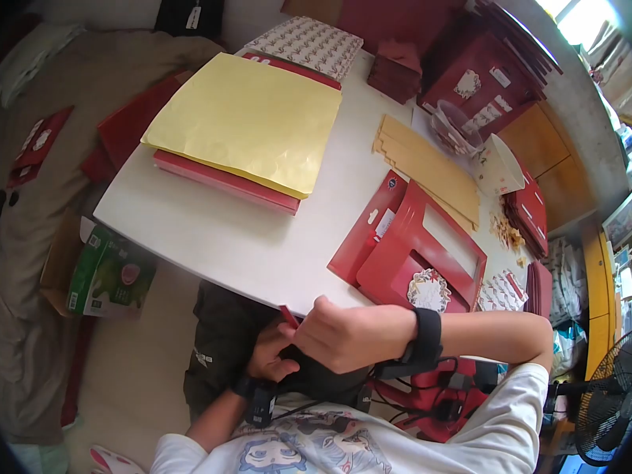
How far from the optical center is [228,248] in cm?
23.7

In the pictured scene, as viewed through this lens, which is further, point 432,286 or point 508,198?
point 508,198

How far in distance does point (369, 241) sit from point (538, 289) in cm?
46.9

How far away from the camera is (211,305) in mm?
335

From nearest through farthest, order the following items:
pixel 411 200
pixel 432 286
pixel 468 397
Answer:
pixel 432 286, pixel 411 200, pixel 468 397

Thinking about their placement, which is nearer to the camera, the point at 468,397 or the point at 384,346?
the point at 384,346

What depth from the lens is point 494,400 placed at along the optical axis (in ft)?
0.516

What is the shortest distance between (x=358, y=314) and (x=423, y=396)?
23.23 inches

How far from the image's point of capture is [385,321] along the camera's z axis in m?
0.185

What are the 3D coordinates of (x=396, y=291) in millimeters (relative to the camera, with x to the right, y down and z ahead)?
(94, 64, 269)

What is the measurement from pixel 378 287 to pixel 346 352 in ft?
0.331

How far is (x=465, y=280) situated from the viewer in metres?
0.304

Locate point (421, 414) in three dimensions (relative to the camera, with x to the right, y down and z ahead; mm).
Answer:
(296, 495, 494)

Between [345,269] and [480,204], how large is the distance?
362mm

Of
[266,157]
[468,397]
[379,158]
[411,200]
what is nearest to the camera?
[266,157]

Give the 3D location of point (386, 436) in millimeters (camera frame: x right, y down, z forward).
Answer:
(78, 218, 190)

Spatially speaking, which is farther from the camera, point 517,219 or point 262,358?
point 517,219

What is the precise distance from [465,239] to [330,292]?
25.9 centimetres

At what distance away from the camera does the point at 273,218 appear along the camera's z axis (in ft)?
0.864

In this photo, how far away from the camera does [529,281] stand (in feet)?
1.338

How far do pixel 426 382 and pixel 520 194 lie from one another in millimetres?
574

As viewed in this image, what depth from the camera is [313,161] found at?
26.0cm

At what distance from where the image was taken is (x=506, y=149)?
1.285ft
